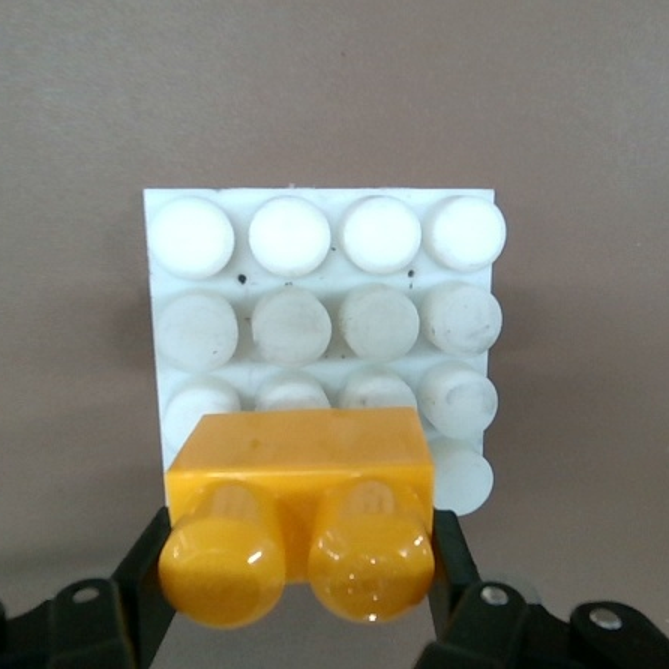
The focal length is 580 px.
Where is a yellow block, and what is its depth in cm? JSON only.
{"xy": [314, 495], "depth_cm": 13.6}
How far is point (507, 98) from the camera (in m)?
0.220
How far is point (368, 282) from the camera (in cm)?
21.3
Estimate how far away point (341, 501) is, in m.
0.129
